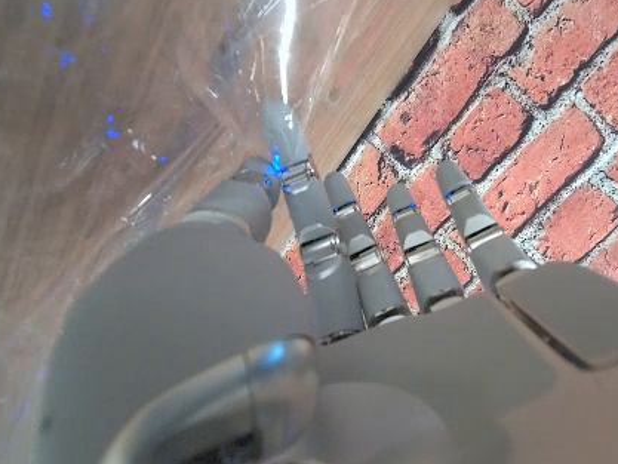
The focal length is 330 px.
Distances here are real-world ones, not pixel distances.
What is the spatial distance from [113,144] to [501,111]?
0.361 m

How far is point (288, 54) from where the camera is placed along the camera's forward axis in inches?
7.01

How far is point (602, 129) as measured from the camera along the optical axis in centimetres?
30.6

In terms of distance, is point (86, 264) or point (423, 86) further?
point (423, 86)

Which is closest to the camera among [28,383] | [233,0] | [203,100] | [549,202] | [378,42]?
[233,0]

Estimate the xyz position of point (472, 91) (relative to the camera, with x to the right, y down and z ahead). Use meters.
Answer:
(0.182, -0.143, 0.347)

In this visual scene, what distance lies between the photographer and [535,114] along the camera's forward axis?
32.7 cm

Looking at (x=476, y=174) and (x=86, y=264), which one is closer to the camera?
(x=86, y=264)

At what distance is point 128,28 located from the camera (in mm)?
111

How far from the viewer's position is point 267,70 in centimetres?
17.4

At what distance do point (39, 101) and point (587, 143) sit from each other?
0.427 metres

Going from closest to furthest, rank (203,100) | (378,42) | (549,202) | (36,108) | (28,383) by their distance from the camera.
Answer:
(36,108)
(203,100)
(28,383)
(378,42)
(549,202)

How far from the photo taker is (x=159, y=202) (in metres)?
0.178

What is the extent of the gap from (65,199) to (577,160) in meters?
0.423

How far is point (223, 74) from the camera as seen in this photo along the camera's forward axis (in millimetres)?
154

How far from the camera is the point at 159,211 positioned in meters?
0.182

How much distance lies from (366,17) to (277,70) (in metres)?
0.080

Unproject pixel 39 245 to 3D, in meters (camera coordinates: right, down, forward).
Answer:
(-0.101, 0.005, 0.143)

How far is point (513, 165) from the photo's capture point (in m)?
0.343

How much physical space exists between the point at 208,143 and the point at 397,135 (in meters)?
0.268

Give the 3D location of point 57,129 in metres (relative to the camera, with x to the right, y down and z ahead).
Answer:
(-0.077, -0.029, 0.117)

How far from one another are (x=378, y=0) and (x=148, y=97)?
159mm

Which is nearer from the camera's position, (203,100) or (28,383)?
(203,100)
